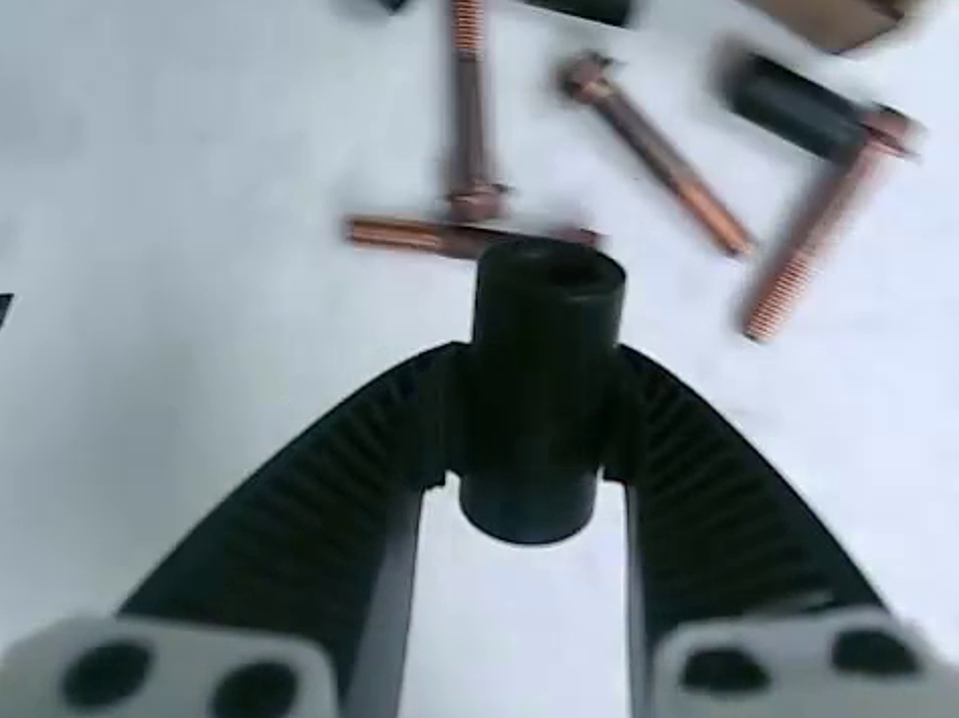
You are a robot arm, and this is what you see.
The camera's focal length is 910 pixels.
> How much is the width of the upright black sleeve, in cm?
2.2 centimeters
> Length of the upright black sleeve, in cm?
4.3 centimeters
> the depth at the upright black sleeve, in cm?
11.9 centimeters
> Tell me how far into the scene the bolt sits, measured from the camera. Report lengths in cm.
25.5 centimeters
